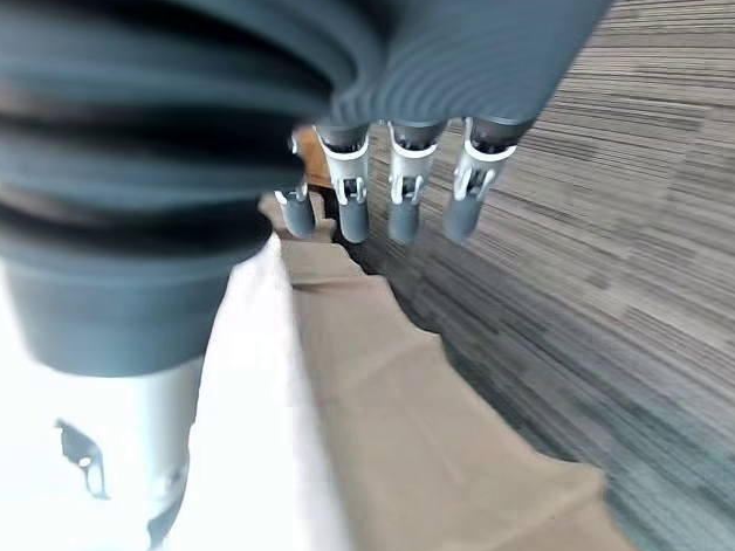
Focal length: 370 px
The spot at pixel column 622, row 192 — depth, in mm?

668mm

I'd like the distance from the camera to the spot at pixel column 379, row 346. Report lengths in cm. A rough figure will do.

61cm

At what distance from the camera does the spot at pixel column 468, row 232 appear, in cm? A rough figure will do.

17cm

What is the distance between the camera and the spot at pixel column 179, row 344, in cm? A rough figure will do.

8cm

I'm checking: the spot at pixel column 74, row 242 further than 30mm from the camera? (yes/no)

yes

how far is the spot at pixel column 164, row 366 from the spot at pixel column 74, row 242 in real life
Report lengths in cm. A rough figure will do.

3cm

